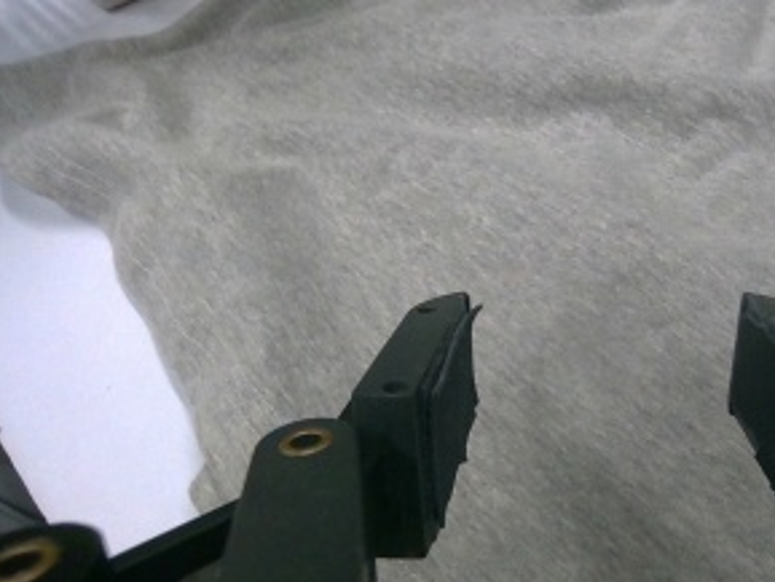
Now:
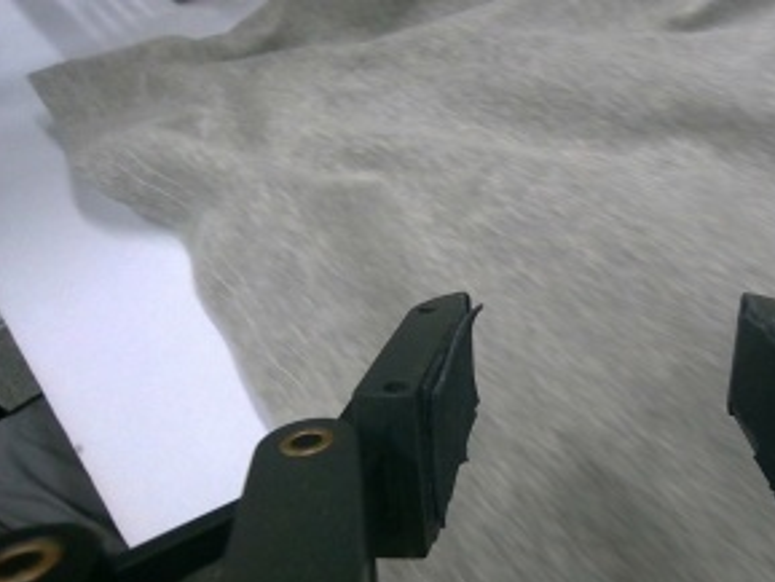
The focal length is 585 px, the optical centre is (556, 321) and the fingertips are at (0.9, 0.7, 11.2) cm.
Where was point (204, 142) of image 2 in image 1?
[121, 133]
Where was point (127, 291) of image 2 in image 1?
[49, 279]
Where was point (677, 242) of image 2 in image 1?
[565, 204]
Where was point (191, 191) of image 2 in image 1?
[110, 181]
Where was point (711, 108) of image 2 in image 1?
[608, 81]
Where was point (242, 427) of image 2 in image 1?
[156, 398]
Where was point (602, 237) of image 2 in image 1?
[497, 204]
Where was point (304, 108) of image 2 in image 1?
[225, 100]
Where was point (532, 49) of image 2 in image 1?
[442, 35]
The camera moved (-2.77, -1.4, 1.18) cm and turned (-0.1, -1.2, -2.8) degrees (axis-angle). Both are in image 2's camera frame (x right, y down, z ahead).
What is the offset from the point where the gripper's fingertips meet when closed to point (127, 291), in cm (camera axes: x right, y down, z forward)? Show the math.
In image 1: (49, 279)
Lens distortion: small
Without the rotation = (49, 279) rotated by (0.1, 1.2, 2.8) degrees = (73, 255)
Parallax in x = 73 − 127 = -54 px
Pixels from centre = 73 − 556 = -483 px
Depth = (focal length × move right − pixels from centre × move ahead) ÷ parallax = (585 × (-2.77) − (-483) × 1.18) ÷ (-54) = (-1620.45 − (-569.94)) ÷ (-54) = -1050.51 ÷ (-54) = 19.5 cm
Right of the camera ≈ -14.5 cm
Down from the camera ≈ -1.0 cm
Offset = (right, down, depth) − fingertips = (-14.5, -1.0, 19.5) − (0.9, 0.7, 11.2) = (-15.4, -1.7, 8.3) cm
Between the fingers? no
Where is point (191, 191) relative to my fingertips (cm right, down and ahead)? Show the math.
In image 1: (110, 181)
Lens distortion: small
Without the rotation = (110, 181) rotated by (0.1, 1.2, 2.8) degrees = (136, 161)
Parallax in x = 136 − 191 = -55 px
Pixels from centre = 136 − 556 = -420 px
Depth = (focal length × move right − pixels from centre × move ahead) ÷ parallax = (585 × (-2.77) − (-420) × 1.18) ÷ (-55) = (-1620.45 − (-495.6)) ÷ (-55) = -1124.85 ÷ (-55) = 20.5 cm
Right of the camera ≈ -13.0 cm
Down from the camera ≈ -4.6 cm
Offset = (right, down, depth) − fingertips = (-13.0, -4.6, 20.5) − (0.9, 0.7, 11.2) = (-13.9, -5.3, 9.3) cm
Between the fingers? no
